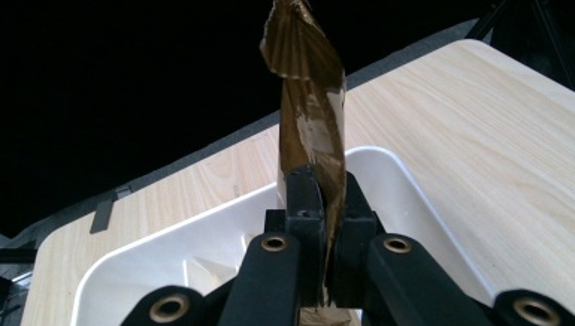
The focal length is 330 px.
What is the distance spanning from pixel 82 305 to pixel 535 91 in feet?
1.440

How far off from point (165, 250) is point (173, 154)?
829 mm

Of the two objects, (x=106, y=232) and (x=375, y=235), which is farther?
(x=106, y=232)

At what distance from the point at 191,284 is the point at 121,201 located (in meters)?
0.219

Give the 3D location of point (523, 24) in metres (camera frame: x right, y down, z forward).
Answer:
(0.755, -0.443, 1.043)

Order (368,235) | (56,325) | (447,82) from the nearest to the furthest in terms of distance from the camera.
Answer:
1. (368,235)
2. (56,325)
3. (447,82)

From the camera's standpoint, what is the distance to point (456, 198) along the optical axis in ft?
0.929

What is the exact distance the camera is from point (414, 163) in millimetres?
318

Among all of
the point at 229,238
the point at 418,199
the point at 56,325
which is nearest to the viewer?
the point at 418,199

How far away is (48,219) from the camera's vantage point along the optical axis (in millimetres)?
1180

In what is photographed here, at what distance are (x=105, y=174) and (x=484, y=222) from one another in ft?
3.504

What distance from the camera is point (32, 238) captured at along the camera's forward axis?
4.154 ft

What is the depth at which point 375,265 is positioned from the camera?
67mm

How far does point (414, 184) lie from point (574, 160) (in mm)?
181

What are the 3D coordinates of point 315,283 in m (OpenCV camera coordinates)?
(0.007, 0.030, 0.081)

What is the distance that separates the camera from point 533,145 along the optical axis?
0.293 metres

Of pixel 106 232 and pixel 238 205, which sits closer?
pixel 238 205

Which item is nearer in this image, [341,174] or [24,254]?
[341,174]

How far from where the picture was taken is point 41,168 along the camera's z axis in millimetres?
966

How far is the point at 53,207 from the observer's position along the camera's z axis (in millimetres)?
1103

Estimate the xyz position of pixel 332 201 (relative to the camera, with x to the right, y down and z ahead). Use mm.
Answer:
(12, 10, 85)

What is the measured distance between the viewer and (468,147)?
0.312m

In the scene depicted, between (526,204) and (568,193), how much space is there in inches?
1.25
